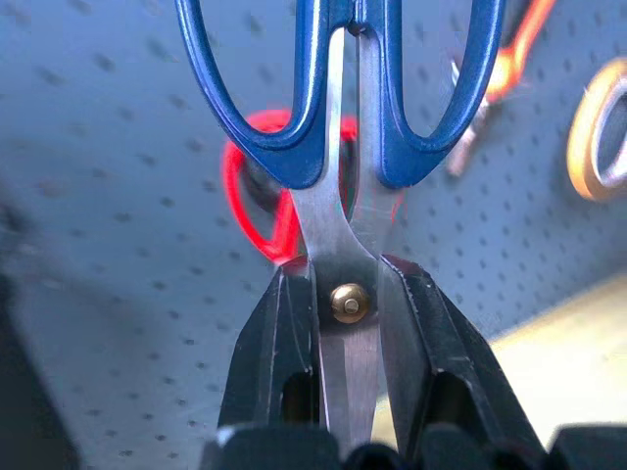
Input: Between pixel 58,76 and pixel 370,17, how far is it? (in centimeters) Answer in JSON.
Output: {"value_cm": 18.3}
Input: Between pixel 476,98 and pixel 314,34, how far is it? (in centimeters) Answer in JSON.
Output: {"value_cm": 4.3}
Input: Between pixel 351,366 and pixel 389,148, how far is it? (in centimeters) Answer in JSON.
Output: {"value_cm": 6.0}
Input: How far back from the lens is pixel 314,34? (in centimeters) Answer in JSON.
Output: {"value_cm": 8.4}
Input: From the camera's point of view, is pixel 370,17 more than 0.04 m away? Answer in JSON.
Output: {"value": true}
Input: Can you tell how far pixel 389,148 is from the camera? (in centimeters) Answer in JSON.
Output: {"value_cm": 9.0}
